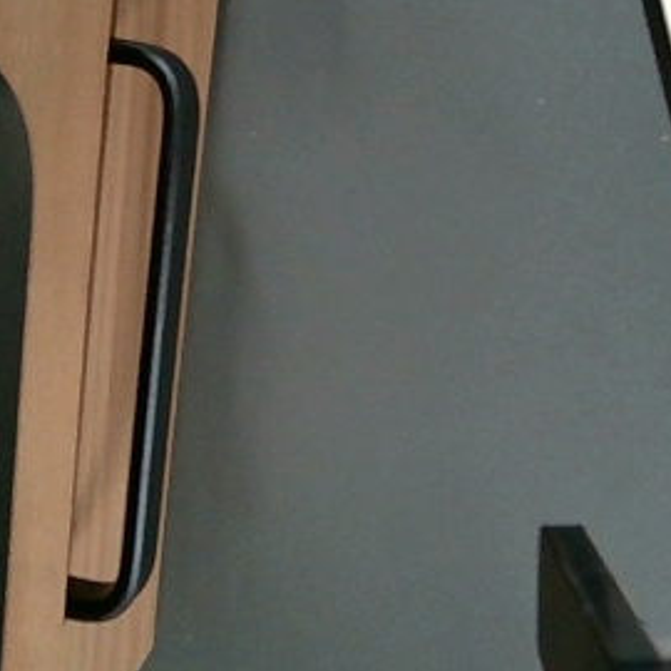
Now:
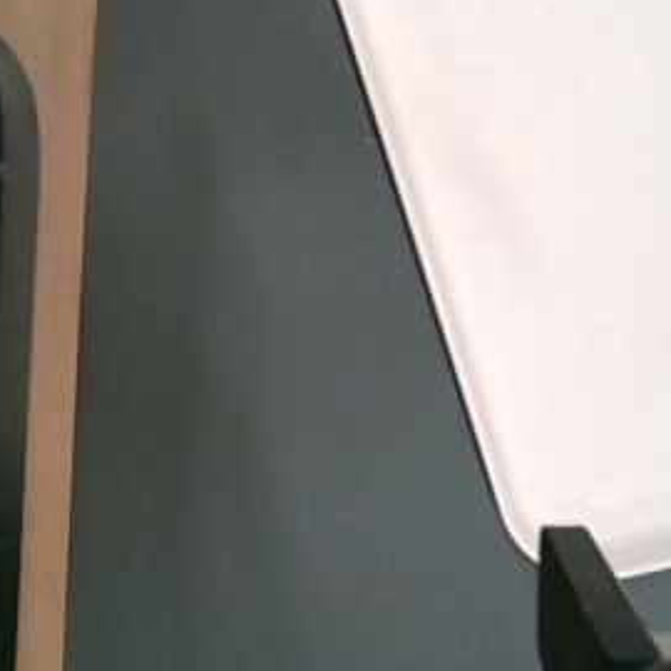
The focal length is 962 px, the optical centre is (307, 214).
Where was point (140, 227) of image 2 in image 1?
[399, 214]
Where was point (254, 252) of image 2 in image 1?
[527, 249]
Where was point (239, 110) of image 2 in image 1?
[522, 95]
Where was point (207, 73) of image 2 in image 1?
[488, 52]
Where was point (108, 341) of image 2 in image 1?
[354, 333]
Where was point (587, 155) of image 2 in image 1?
out of view
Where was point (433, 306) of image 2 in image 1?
out of view
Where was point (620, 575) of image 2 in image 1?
out of view
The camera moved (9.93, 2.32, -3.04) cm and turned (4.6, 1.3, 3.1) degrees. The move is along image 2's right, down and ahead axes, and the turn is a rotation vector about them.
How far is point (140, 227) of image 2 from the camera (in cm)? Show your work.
Same point in image 1: (399, 214)
Lens distortion: small
Corrected for the turn = (399, 214) rotated by (-4.6, -1.3, -3.1) degrees = (379, 287)
Shift in x = 379 - 140 = 239 px
Pixels from centre = 379 - 307 = 72 px
Depth = (focal length × move right - pixels from centre × move ahead) / shift = (962 × 9.93 - 72 × (-3.04)) / 239 = (9552.66 - (-218.88)) / 239 = 9771.54 / 239 = 40.9 cm
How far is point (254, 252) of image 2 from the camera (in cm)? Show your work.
Same point in image 1: (527, 249)
Lens distortion: small
Corrected for the turn = (527, 249) rotated by (-4.6, -1.3, -3.1) degrees = (509, 315)
Shift in x = 509 - 254 = 255 px
Pixels from centre = 509 - 307 = 202 px
Depth = (focal length × move right - pixels from centre × move ahead) / shift = (962 × 9.93 - 202 × (-3.04)) / 255 = (9552.66 - (-614.08)) / 255 = 10166.74 / 255 = 39.9 cm
